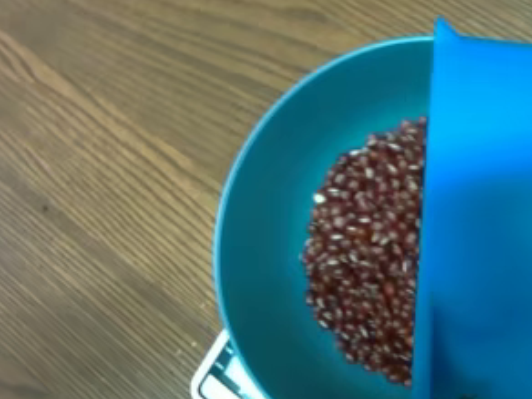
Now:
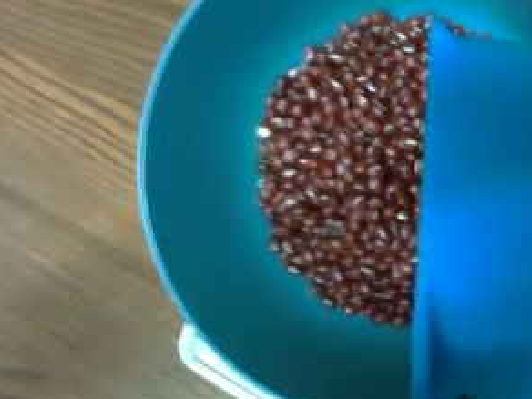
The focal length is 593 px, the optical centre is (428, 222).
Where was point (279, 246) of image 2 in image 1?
[314, 300]
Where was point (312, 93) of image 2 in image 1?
[368, 173]
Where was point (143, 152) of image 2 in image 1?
[226, 196]
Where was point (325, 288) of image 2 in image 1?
[349, 344]
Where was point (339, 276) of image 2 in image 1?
[365, 333]
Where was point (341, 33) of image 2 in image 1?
[401, 128]
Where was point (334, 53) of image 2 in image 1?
[393, 143]
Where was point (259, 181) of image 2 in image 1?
[307, 240]
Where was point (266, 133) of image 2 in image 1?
[321, 200]
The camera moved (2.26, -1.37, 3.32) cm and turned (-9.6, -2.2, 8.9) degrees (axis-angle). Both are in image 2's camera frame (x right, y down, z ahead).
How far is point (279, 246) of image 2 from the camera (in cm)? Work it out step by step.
Match in image 1: (314, 300)
Lens distortion: small
Corrected for the turn = (314, 300) rotated by (9.6, 2.2, -8.9) degrees = (344, 215)
Parallax in x = 344 - 279 = 65 px
Pixels from centre = 344 - 428 = -84 px
Depth = (focal length * move right - pixels from centre * move ahead) / parallax = (593 * 2.26 - (-84) * 3.32) / 65 = (1340.18 - (-278.88)) / 65 = 1619.06 / 65 = 24.9 cm
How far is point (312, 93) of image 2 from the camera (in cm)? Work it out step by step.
Match in image 1: (368, 173)
Lens distortion: small
Corrected for the turn = (368, 173) rotated by (9.6, 2.2, -8.9) degrees = (375, 80)
Parallax in x = 375 - 312 = 63 px
Pixels from centre = 375 - 428 = -53 px
Depth = (focal length * move right - pixels from centre * move ahead) / parallax = (593 * 2.26 - (-53) * 3.32) / 63 = (1340.18 - (-175.96)) / 63 = 1516.14 / 63 = 24.1 cm
